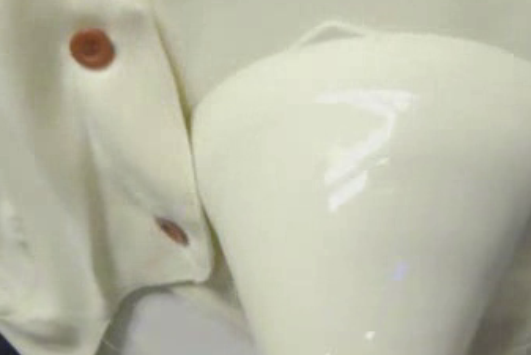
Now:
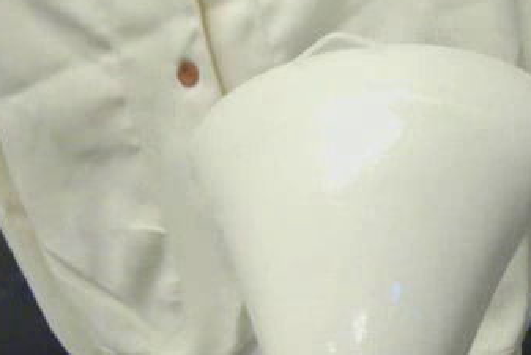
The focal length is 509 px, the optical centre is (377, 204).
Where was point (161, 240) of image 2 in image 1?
out of view
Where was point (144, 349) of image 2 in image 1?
[21, 304]
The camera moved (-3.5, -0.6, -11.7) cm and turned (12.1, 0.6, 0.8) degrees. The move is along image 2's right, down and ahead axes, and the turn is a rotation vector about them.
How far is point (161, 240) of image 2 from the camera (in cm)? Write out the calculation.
In image 1: out of view, so can't triangulate
Depth ≈ 28.6 cm
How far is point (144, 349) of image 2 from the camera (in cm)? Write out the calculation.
In image 1: (21, 304)
Lens distortion: too large to triangulate
Depth ≈ 32.7 cm
